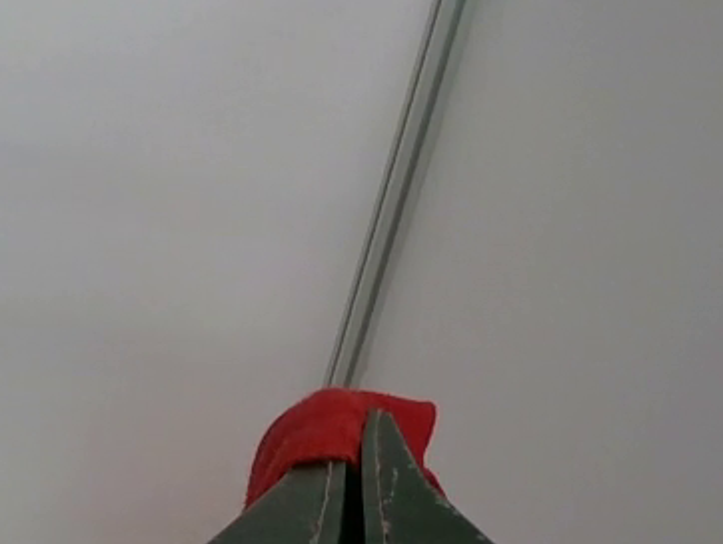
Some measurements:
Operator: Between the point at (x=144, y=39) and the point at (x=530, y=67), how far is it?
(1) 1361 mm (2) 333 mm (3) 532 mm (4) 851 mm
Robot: (2)
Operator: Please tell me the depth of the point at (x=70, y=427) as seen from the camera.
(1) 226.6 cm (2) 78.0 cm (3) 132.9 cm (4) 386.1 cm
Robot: (2)
